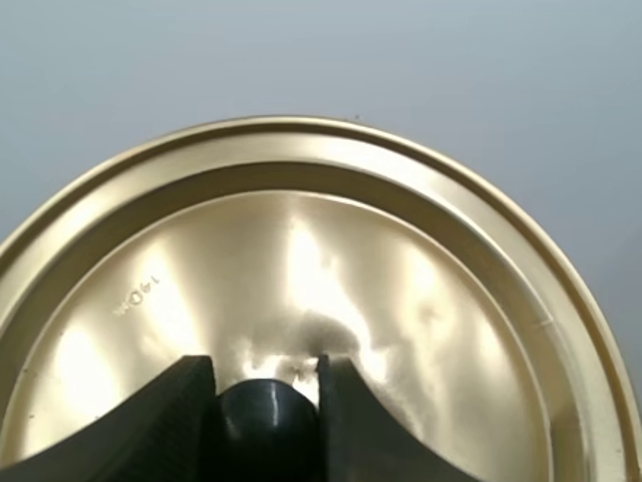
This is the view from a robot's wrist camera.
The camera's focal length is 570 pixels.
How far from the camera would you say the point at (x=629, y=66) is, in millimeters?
roughly 452 mm
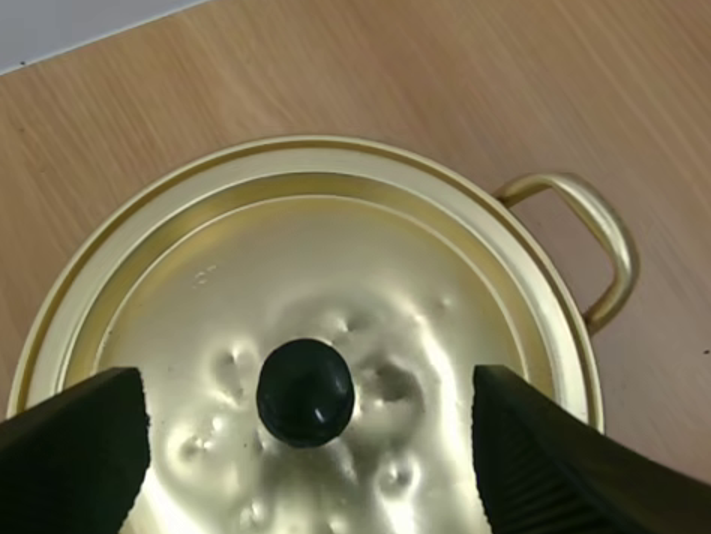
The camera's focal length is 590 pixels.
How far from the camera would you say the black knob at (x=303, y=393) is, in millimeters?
roughly 160 mm
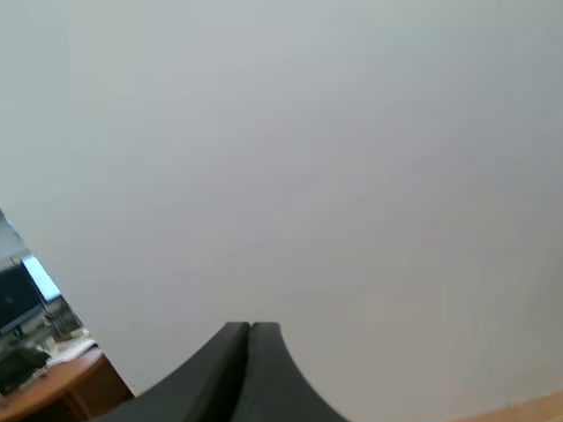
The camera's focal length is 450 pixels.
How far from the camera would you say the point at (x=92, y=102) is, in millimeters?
roughly 514 mm
